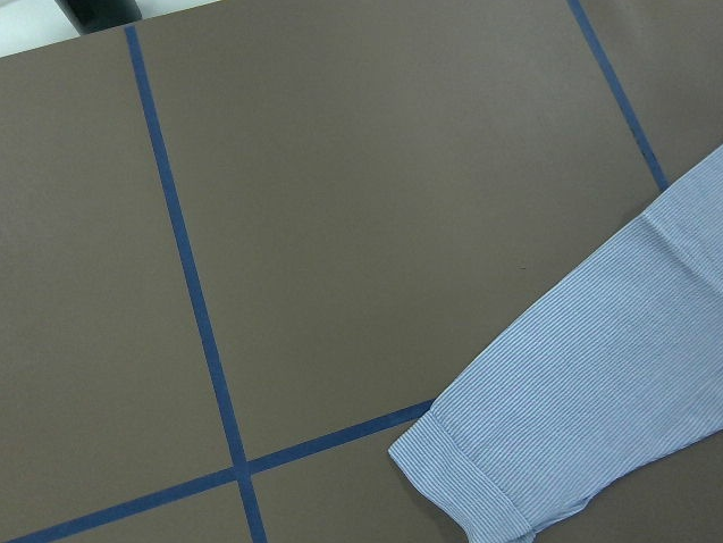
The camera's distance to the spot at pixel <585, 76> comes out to 18.7in.
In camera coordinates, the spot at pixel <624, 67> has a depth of 18.9in.
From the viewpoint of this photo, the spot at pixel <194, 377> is 15.8in away.
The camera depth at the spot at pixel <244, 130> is 17.8in.
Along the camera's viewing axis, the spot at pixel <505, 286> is 16.7in out.
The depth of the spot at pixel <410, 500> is 15.1in.
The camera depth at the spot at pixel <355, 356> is 16.1in.
